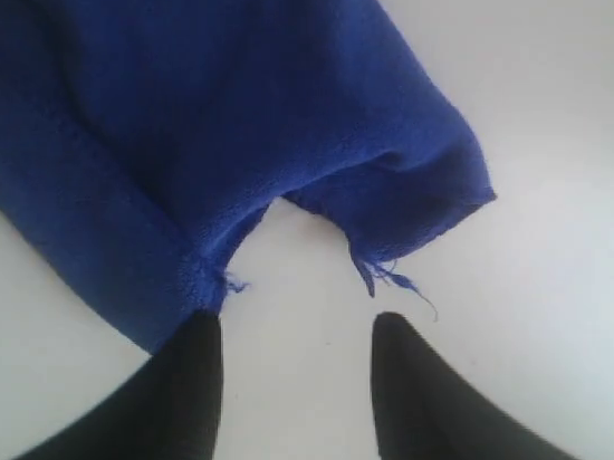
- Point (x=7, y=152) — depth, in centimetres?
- ~18.9 centimetres
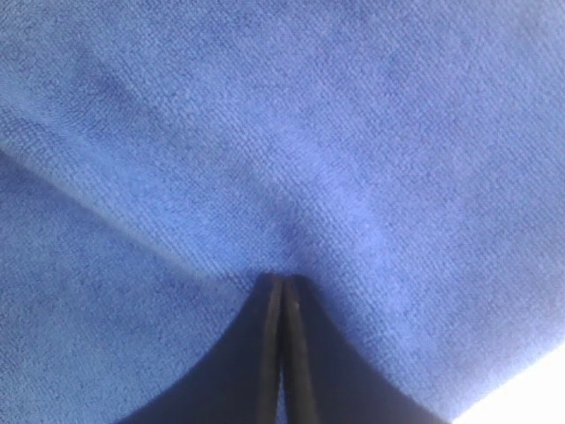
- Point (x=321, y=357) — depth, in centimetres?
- ~7.7 centimetres
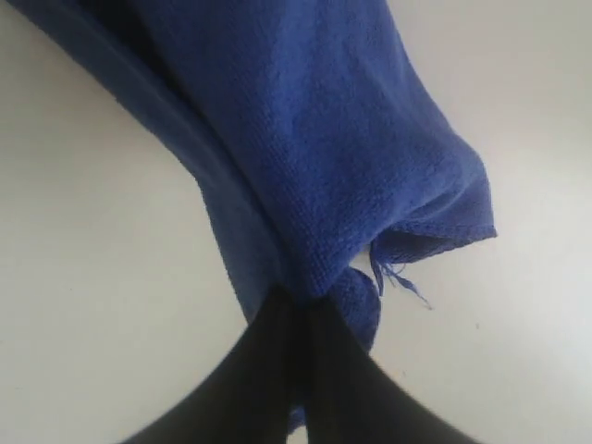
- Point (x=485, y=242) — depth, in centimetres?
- ~25.0 centimetres
